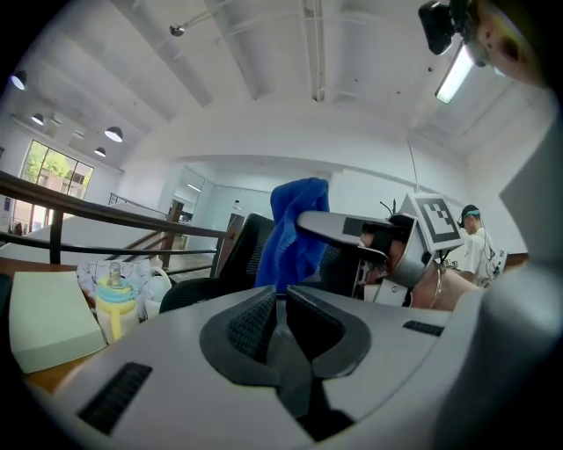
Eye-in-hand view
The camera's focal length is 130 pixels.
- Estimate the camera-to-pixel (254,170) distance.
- About 3.4 metres
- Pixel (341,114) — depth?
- About 1.6 metres
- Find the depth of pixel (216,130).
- About 2.1 metres
